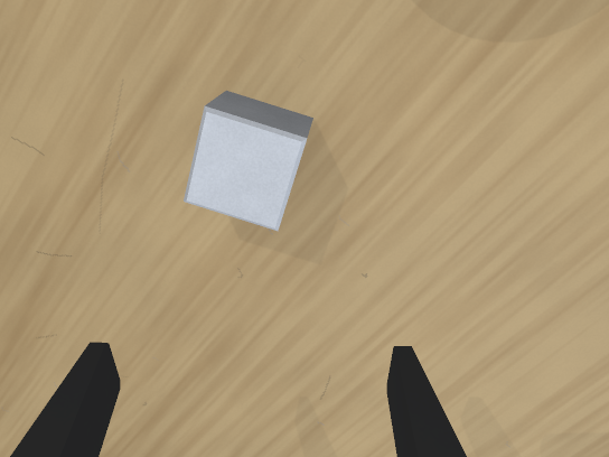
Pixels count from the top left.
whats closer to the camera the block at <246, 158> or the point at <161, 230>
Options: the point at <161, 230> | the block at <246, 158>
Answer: the block at <246, 158>
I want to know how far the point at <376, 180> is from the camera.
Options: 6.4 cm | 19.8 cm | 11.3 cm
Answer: 19.8 cm
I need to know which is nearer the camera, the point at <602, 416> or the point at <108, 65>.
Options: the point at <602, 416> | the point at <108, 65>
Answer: the point at <108, 65>
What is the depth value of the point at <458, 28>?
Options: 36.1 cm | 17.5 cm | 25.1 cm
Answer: 17.5 cm
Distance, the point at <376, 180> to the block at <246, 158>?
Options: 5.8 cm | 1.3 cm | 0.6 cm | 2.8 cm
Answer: 5.8 cm
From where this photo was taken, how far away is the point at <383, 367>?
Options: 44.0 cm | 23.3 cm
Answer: 23.3 cm
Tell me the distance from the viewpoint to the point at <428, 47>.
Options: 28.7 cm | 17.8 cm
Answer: 17.8 cm
